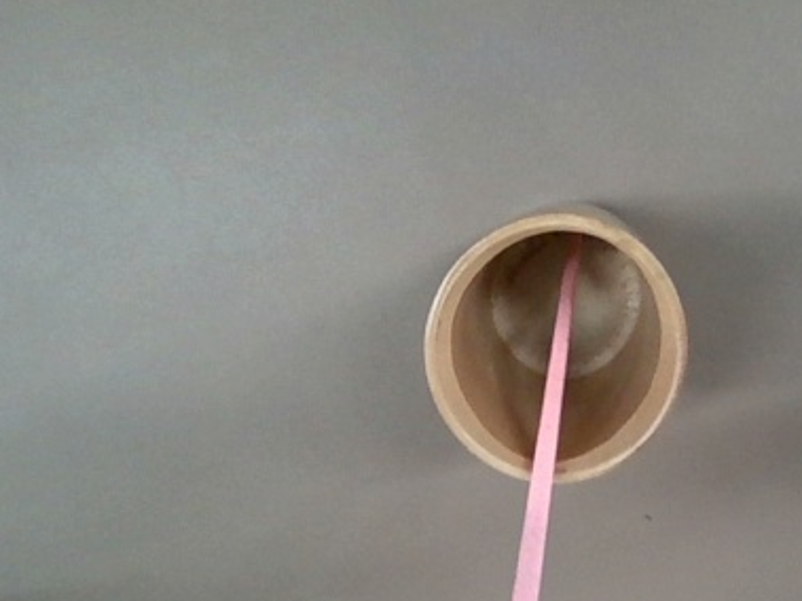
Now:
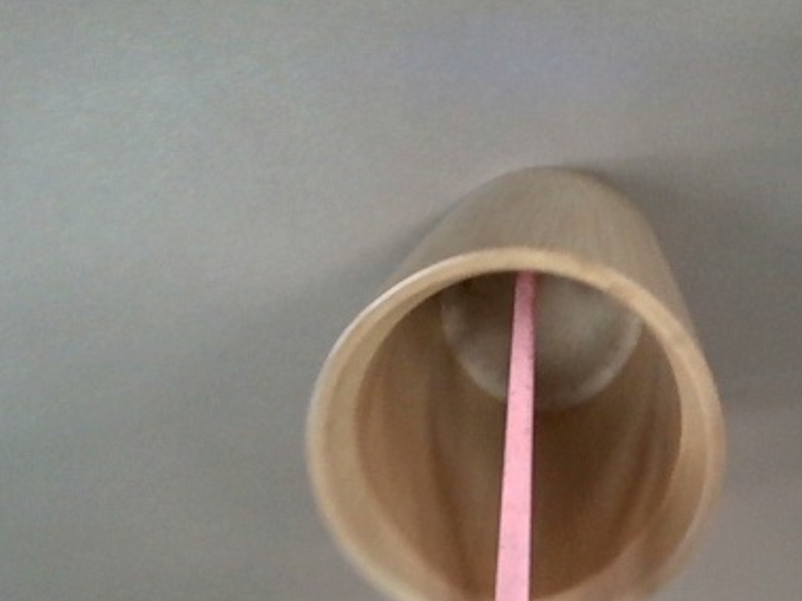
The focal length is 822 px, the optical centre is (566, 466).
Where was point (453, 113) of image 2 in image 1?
[510, 159]
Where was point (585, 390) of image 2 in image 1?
[593, 364]
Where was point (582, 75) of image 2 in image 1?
[602, 137]
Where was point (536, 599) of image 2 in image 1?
[563, 464]
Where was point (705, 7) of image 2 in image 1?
[689, 96]
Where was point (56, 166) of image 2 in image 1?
[218, 183]
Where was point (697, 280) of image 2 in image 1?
[679, 288]
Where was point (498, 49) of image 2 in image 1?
[544, 117]
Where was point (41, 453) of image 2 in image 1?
[168, 403]
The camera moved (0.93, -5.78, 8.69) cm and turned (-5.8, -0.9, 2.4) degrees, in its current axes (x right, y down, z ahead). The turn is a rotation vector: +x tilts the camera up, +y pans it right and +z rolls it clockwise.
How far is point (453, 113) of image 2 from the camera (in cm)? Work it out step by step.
Same point in image 1: (510, 159)
Lens distortion: small
With the camera's turn undone = (510, 159) rotated by (5.8, 0.9, -2.4) degrees = (506, 63)
Shift in x = 506 - 453 = 53 px
Pixels from centre = 506 - 566 = -60 px
Depth = (focal length · move right - pixels from centre · move ahead) / shift = (822 · 0.93 - (-60) · 8.69) / 53 = (764.46 - (-521.4)) / 53 = 1285.86 / 53 = 24.3 cm
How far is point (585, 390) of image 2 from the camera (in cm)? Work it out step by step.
Same point in image 1: (593, 364)
Lens distortion: small
With the camera's turn undone = (593, 364) rotated by (5.8, 0.9, -2.4) degrees = (600, 277)
Shift in y = 277 - 390 = -113 px
Pixels from centre = 277 - 466 = -189 px
Depth = (focal length · move down - pixels from centre · move ahead) / shift = (822 · (-5.78) - (-189) · 8.69) / (-113) = (-4751.16 - (-1642.41)) / (-113) = -3108.75 / (-113) = 27.5 cm
